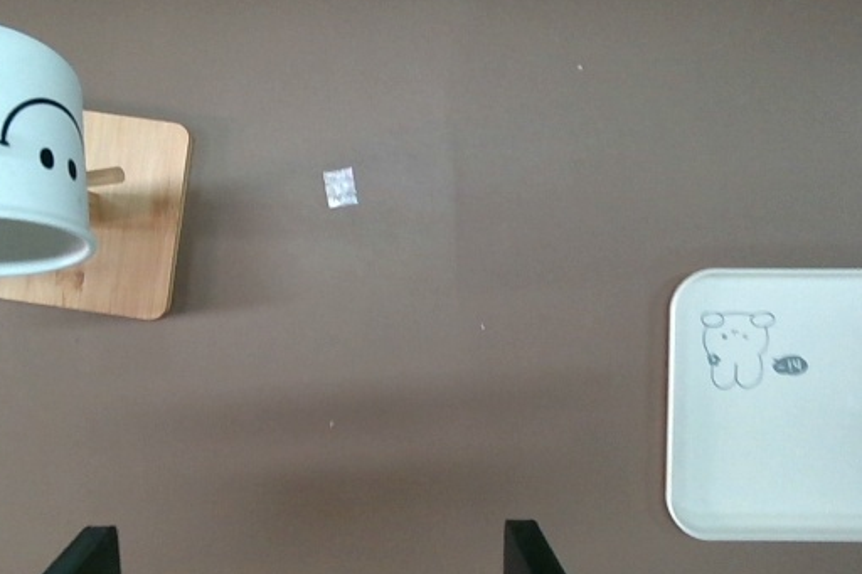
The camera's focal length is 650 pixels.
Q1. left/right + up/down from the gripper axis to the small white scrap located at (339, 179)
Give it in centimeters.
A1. Move 0.5 centimeters to the left and 12.1 centimeters up.

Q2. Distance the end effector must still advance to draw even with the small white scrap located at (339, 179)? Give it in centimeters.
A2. 38.2 centimeters along the approach axis.

